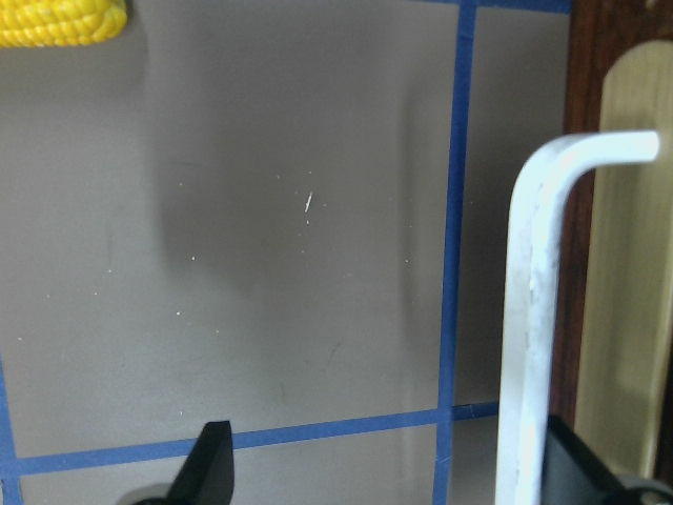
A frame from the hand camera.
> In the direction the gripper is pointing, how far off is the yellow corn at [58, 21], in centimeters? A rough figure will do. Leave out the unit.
4
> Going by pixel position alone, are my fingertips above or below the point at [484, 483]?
Above.
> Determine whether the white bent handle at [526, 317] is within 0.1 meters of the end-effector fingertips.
Yes.
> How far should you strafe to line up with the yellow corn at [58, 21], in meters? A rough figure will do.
left 0.12
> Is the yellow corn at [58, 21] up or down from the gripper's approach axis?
up
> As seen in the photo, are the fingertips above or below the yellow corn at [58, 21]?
Below.
